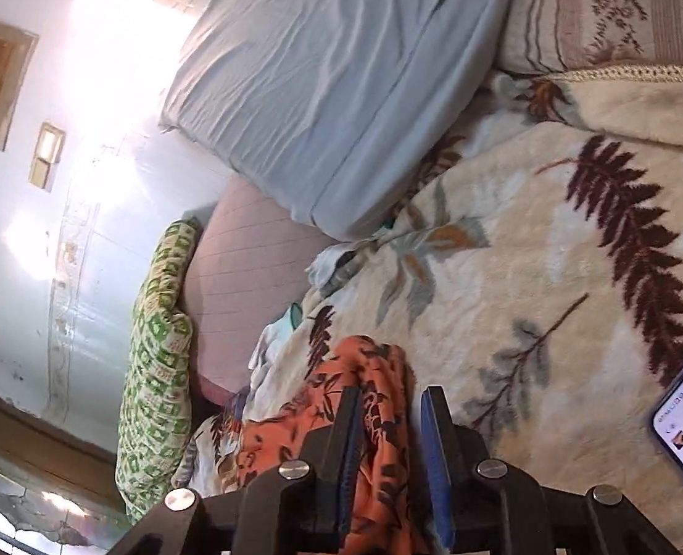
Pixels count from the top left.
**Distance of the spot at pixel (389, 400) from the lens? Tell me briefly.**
Roughly 0.278 m.

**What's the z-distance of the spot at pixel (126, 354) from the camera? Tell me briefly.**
It's 1.080 m away.

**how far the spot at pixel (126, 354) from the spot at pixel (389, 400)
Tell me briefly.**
They're about 1.105 m apart.

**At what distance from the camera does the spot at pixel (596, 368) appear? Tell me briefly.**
Close to 0.168 m.

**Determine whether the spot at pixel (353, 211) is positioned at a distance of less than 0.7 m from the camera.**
yep

